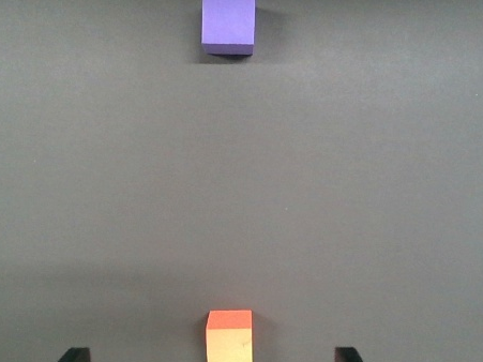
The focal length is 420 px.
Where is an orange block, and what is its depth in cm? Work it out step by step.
Position in the image: (230, 327)
Endpoints: (206, 341), (251, 341)
Apparent span = 251 - 206 = 45 px
True span ≈ 6.0 cm
Distance from the camera = focal length · true span / apparent span = 420 · 6.0 / 45 = 56.0 cm
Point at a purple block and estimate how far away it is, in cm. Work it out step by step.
Position in the image: (227, 34)
Endpoints: (203, 21), (254, 22)
Apparent span = √((254 - 203)² + (22 - 21)²) = 51 px
True span ≈ 6.0 cm
Distance from the camera = focal length · true span / apparent span = 420 · 6.0 / 51 = 49.4 cm
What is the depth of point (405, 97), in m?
0.543
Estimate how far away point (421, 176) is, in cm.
55.9
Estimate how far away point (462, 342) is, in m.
0.598
